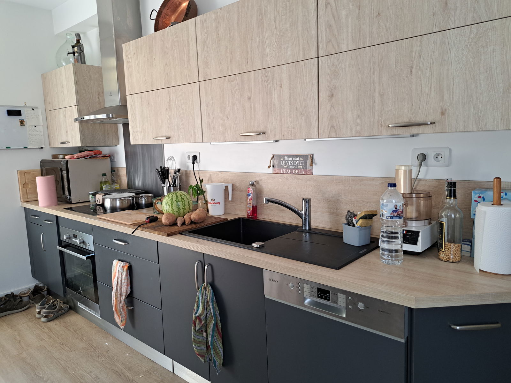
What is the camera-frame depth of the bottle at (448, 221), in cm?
146.4
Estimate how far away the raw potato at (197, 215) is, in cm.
226.3
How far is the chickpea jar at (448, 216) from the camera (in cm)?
146.4
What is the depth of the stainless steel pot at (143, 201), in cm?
303.6
